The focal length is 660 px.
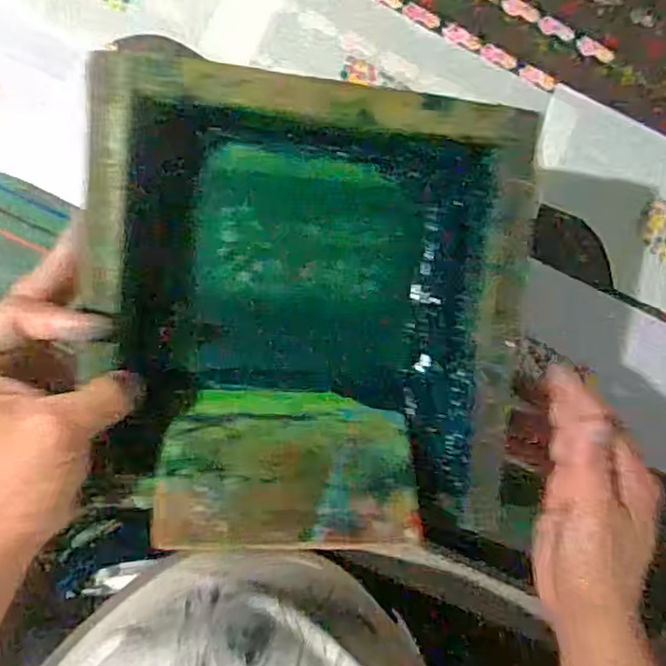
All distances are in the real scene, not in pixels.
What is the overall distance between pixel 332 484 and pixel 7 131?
37.6cm

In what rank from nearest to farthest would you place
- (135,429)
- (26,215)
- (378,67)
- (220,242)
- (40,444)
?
1. (40,444)
2. (135,429)
3. (220,242)
4. (26,215)
5. (378,67)

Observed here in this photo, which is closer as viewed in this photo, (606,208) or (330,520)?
(330,520)

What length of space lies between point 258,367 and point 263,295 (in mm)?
46

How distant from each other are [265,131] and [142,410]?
17.9cm

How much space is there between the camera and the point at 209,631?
1.254ft

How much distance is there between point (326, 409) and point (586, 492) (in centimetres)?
16.5

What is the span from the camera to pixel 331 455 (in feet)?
1.264

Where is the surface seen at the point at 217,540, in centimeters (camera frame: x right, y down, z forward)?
(-6.1, 11.1, 35.0)

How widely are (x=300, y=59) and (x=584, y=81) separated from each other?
0.266 m

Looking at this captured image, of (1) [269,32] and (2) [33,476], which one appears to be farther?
(1) [269,32]

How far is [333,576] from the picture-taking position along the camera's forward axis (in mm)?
470

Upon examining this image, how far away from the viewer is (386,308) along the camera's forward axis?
0.421m

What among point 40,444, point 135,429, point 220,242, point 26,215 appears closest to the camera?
point 40,444

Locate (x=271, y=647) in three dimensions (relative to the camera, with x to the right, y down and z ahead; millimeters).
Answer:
(-35, 180, 376)

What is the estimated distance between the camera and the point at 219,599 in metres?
0.411

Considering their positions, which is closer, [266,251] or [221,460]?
[221,460]

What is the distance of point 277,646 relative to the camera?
1.241 ft

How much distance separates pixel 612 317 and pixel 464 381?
234 mm

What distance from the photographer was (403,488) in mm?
383

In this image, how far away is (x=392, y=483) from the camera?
0.383 meters

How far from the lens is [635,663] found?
38.6 cm

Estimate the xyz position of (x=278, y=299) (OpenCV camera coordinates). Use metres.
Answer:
(-0.035, -0.021, 0.416)
